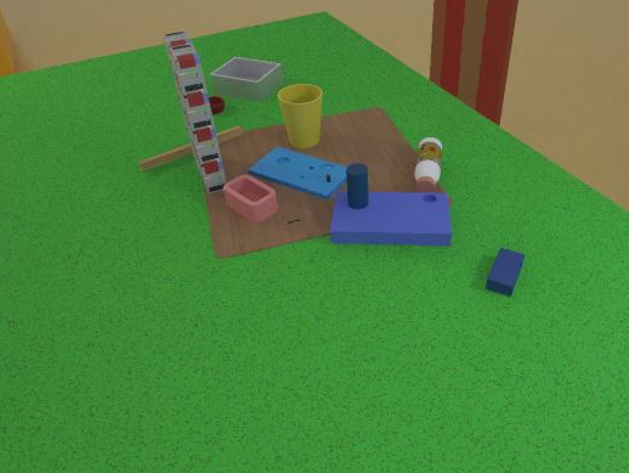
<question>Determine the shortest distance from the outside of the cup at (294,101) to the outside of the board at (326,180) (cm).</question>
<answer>2.4 centimeters.</answer>
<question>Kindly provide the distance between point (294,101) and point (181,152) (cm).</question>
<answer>23.1 centimeters.</answer>
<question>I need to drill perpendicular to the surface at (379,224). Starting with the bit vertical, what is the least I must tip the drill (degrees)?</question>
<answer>0°.</answer>
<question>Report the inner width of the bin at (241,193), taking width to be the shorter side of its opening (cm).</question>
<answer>3.5 centimeters.</answer>
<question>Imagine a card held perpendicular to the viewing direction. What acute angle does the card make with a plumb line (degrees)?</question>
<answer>41°.</answer>
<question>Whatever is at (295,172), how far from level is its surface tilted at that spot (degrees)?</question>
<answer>0°.</answer>
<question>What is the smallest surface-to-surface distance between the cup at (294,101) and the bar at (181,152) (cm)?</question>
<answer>9.8 centimeters.</answer>
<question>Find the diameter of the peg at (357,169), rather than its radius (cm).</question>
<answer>3.3 centimeters.</answer>
